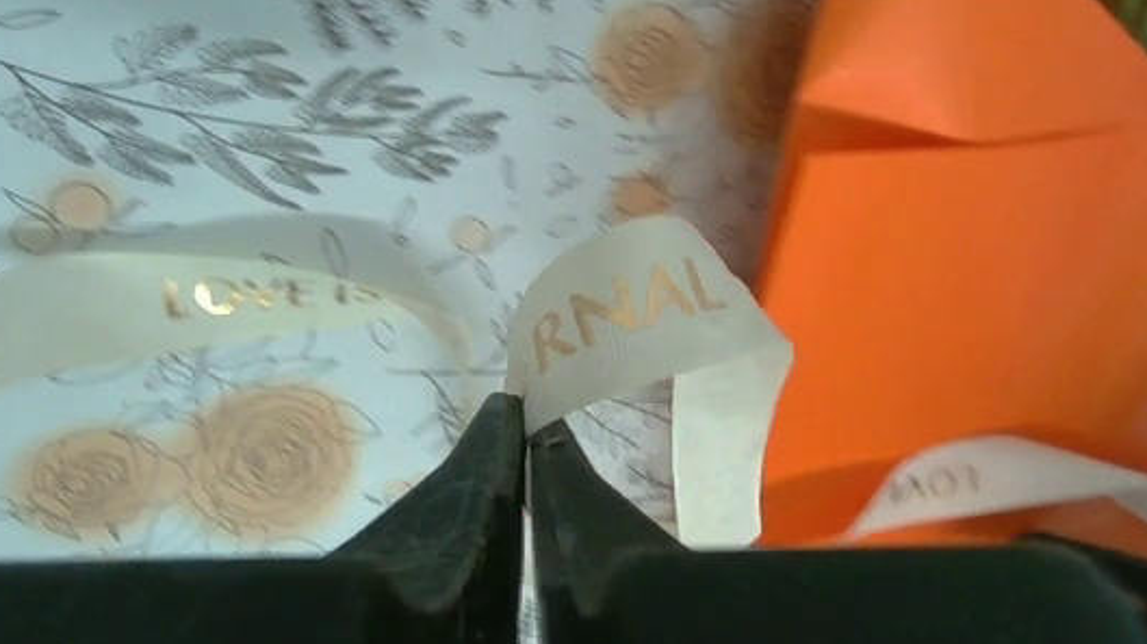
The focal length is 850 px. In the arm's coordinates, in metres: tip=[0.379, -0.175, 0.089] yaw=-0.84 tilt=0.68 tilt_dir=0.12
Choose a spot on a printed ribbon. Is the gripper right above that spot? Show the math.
Printed ribbon: at (638, 308)
Spot straight below the gripper: (397, 294)
Error right in the image ≈ 0.014 m
Error up in the image ≈ 0.023 m
Image right, in the arm's axes = (cos(yaw), sin(yaw)) = (cos(-0.84), sin(-0.84)) = (0.667, -0.745)
Image up, in the arm's axes = (-sin(yaw), cos(yaw)) = (0.745, 0.667)
Move = error right · image right + error up · image up = 0.014 · (0.667, -0.745) + 0.023 · (0.745, 0.667) = (0.026, 0.005) m
New position = tip + move = (0.379, -0.175) + (0.026, 0.005) = (0.405, -0.170) m
Distance to move = √(0.026² + 0.005²) = 0.026 m
Lined up (within 0.02 m)? 0.026 ≥ 0.02, so no
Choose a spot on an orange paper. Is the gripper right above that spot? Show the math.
Orange paper: at (994, 243)
Spot straight below the gripper: (397, 294)
Error right in the image ≈ 0.151 m
Error up in the image ≈ 0.010 m
Image right, in the arm's axes = (cos(yaw), sin(yaw)) = (cos(-0.84), sin(-0.84)) = (0.667, -0.745)
Image up, in the arm's axes = (-sin(yaw), cos(yaw)) = (0.745, 0.667)
Move = error right · image right + error up · image up = 0.151 · (0.667, -0.745) + 0.010 · (0.745, 0.667) = (0.108, -0.106) m
New position = tip + move = (0.379, -0.175) + (0.108, -0.106) = (0.487, -0.281) m
Distance to move = √(0.108² + (-0.106)²) = 0.151 m
Lined up (within 0.02 m)? 0.151 ≥ 0.02, so no
